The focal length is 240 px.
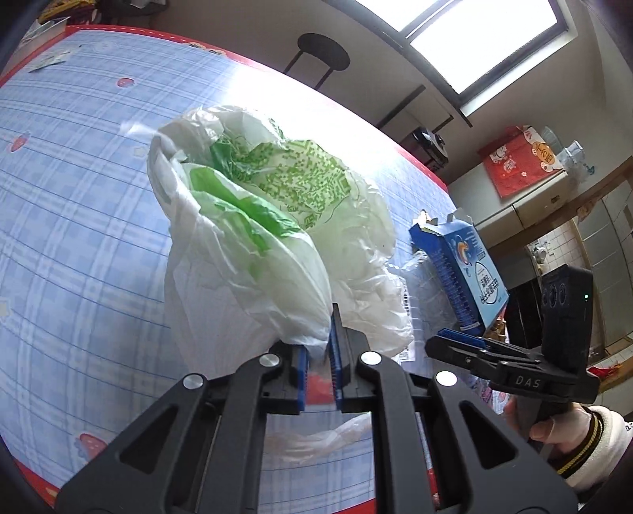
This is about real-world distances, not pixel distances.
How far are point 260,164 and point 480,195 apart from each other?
1813mm

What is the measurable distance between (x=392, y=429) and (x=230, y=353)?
0.249ft

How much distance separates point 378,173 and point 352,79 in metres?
1.02

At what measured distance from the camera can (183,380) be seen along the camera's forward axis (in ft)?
0.20

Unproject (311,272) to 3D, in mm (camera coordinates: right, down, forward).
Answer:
(-2, 7, 95)

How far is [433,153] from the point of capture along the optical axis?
3.608 ft

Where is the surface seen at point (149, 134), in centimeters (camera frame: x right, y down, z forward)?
(-17.5, -12.5, 18.8)

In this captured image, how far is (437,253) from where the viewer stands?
0.902 ft

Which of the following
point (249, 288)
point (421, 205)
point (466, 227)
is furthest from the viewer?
point (421, 205)

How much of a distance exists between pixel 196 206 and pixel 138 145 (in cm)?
18.1

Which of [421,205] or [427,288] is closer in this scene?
[427,288]

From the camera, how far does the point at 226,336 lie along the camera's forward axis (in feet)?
0.32

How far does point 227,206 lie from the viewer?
91 mm

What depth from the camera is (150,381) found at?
120 mm

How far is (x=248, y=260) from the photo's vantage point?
0.09 metres

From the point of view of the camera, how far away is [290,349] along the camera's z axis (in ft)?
0.28

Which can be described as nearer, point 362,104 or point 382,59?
point 382,59

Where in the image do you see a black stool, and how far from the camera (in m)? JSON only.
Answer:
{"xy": [323, 55], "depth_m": 0.776}
